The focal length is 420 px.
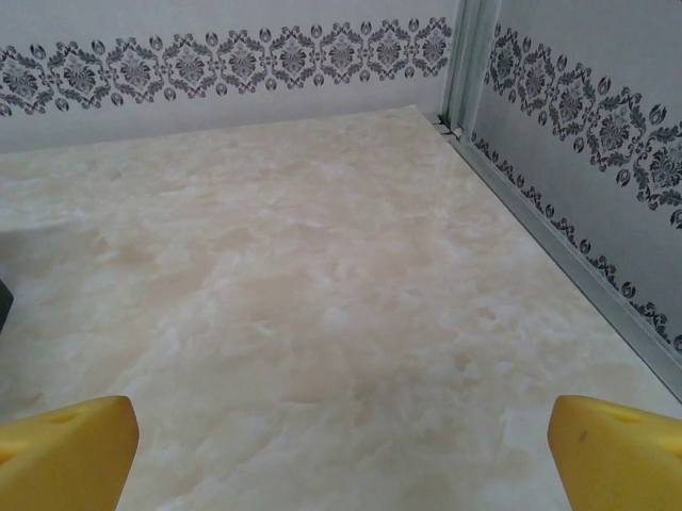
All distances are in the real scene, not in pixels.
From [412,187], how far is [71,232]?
1.049 ft

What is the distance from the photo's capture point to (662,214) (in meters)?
0.323

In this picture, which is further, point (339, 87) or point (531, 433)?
point (339, 87)

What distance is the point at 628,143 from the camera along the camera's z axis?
34.3 centimetres

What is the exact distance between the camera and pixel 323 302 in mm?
311

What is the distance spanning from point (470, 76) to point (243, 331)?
444 millimetres

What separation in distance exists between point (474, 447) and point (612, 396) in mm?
96

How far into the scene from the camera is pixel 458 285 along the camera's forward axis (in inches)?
12.71

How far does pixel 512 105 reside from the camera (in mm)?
486

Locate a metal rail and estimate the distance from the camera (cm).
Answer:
(565, 256), 39.6 cm

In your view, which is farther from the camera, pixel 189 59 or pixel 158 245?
pixel 189 59

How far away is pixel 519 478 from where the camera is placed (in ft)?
0.720

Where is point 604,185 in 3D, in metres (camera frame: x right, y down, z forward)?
(0.236, -0.067, 0.372)

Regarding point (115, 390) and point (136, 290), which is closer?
point (115, 390)

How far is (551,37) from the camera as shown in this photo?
40.9 centimetres

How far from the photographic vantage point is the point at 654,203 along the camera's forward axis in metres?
0.328

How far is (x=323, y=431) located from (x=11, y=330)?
23.3 cm

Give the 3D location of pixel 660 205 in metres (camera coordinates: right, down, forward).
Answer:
(0.249, -0.042, 0.323)
